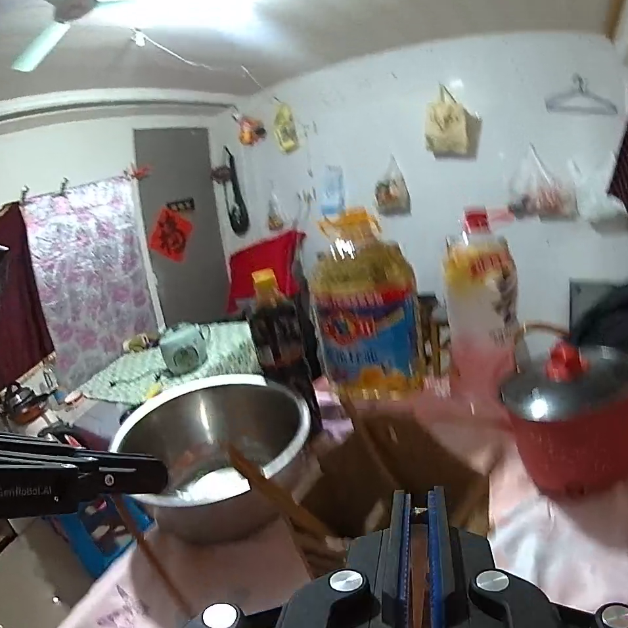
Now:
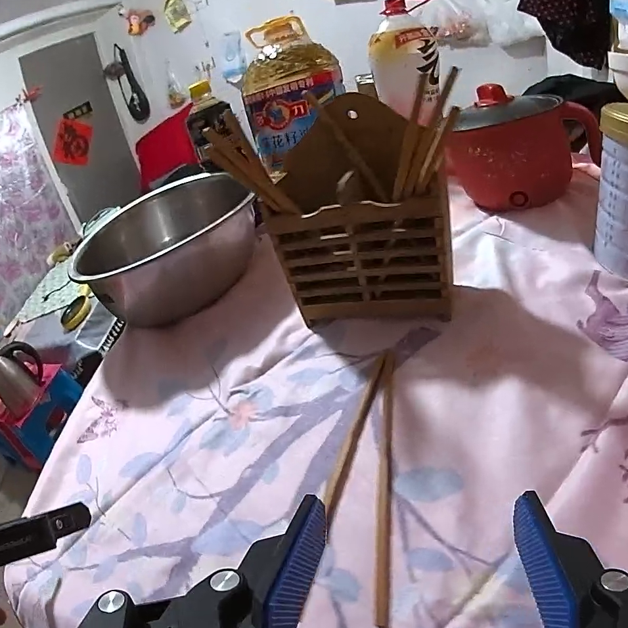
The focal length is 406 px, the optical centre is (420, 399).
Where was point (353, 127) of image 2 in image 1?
[392, 448]
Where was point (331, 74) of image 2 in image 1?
[403, 293]
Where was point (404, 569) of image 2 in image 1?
out of view
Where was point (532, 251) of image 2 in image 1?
[574, 561]
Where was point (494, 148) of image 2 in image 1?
[556, 438]
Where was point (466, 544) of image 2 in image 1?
out of view
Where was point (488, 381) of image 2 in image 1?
out of view
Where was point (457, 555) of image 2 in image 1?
out of view
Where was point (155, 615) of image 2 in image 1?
on the gripper
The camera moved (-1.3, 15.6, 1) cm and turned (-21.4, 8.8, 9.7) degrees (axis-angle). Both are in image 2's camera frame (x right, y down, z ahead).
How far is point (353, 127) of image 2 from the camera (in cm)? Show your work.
Same point in image 1: (392, 448)
Lens distortion: too large to triangulate
Estimated depth ≈ 27.3 cm
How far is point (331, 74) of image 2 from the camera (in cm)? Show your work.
Same point in image 1: (403, 293)
Lens distortion: too large to triangulate
Estimated depth ≈ 46.9 cm
